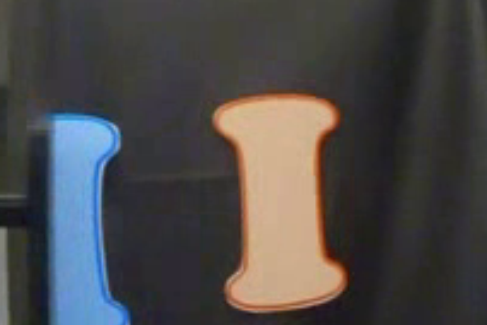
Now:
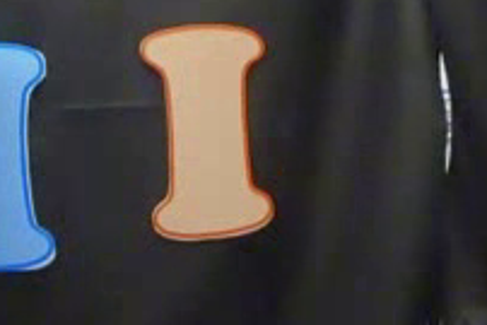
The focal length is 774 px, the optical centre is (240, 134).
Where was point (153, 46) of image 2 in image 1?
[226, 116]
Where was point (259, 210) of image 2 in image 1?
[331, 281]
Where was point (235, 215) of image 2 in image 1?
[307, 286]
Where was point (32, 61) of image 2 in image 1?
[106, 132]
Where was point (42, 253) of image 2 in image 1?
out of view
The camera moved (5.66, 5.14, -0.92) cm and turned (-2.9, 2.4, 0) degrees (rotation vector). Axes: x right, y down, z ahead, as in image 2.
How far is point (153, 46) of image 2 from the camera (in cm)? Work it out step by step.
Same point in image 1: (226, 116)
Lens distortion: too large to triangulate
Depth ~ 99.6 cm
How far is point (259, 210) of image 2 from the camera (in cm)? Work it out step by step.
Same point in image 1: (331, 281)
Lens distortion: too large to triangulate
Depth ~ 102.2 cm
